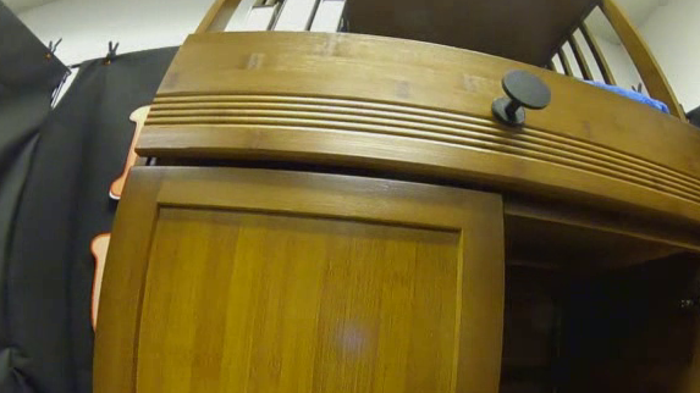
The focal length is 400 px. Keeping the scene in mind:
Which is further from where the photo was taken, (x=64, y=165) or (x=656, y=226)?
(x=64, y=165)

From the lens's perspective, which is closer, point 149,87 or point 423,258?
point 423,258

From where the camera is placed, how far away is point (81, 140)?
2.981 ft

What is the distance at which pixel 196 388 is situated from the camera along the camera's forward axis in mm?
205

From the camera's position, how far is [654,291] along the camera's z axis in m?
0.354

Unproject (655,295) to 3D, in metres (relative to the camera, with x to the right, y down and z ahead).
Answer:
(0.369, 0.111, 0.351)

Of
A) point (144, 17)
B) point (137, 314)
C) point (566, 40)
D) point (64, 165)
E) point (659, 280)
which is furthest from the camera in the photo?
point (144, 17)

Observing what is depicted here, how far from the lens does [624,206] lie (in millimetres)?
267

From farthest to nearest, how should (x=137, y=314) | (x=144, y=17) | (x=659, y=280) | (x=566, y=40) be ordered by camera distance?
(x=144, y=17) > (x=566, y=40) > (x=659, y=280) > (x=137, y=314)

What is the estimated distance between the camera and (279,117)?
0.896 ft

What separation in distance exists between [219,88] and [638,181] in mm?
355

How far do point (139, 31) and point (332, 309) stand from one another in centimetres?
219.0

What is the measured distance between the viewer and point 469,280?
0.243 metres

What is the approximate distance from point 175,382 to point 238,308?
7.2 centimetres

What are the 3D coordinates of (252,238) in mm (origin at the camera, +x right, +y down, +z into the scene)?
(-64, 30, 248)

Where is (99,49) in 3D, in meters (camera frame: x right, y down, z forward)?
(-0.878, -0.664, 1.113)

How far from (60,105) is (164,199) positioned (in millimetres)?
1059

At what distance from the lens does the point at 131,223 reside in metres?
0.244

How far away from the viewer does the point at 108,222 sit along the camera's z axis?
817mm

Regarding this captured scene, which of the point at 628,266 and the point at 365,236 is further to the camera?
the point at 628,266

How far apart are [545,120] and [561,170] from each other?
0.175 feet

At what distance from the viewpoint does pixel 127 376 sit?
0.201 metres

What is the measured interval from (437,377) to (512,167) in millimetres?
175
